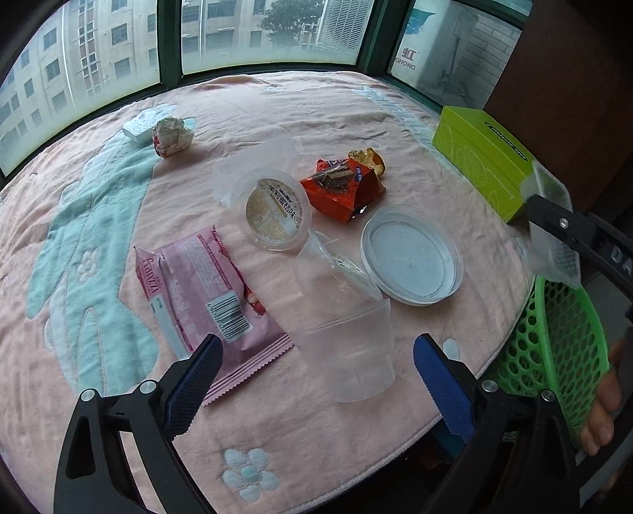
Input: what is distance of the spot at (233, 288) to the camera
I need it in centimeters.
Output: 16 cm
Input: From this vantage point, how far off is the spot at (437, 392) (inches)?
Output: 3 in
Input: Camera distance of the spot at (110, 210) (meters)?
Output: 0.20 m
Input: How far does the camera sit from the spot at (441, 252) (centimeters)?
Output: 21 cm
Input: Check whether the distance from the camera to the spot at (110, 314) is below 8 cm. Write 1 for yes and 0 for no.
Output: 0
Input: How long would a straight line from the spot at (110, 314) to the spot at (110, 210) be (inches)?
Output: 5 in
